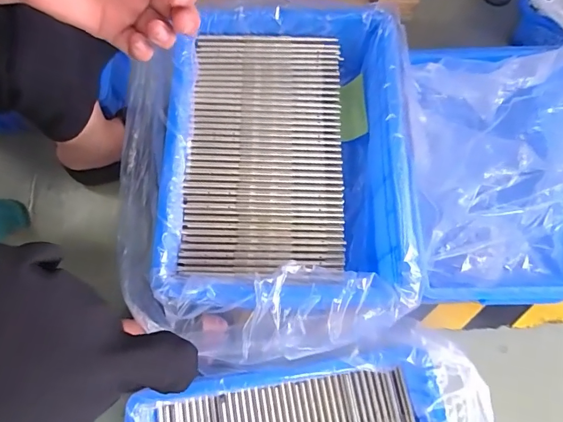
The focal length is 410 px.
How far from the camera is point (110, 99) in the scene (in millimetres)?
724

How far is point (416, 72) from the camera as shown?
69.4 cm

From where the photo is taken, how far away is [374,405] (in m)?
0.58

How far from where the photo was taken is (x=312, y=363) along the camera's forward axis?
54.4cm

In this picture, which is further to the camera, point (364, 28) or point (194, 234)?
point (364, 28)

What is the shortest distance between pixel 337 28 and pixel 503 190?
33.7 centimetres

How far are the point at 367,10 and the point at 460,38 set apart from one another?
366 mm

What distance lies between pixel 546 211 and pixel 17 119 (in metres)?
0.88

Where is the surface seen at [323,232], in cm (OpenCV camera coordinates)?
(5.5, 2.8, 54.1)

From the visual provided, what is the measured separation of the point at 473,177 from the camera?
2.052 ft

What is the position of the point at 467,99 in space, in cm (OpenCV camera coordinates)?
(32.2, -19.4, 72.9)

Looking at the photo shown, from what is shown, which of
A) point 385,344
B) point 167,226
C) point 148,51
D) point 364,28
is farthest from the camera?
point 364,28

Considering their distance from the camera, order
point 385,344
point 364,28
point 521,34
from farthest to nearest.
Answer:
1. point 521,34
2. point 364,28
3. point 385,344

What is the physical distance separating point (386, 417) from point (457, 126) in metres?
0.46

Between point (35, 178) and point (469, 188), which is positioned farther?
point (35, 178)

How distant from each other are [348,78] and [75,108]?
413 millimetres

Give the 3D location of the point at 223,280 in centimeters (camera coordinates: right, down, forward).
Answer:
(-6.6, 8.0, 46.6)

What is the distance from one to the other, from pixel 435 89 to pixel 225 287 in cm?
51.0

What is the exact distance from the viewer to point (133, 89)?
601 millimetres

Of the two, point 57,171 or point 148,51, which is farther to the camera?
point 57,171

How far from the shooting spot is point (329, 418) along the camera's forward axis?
58.5 cm

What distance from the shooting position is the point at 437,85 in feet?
2.32

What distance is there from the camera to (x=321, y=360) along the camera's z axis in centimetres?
54.4
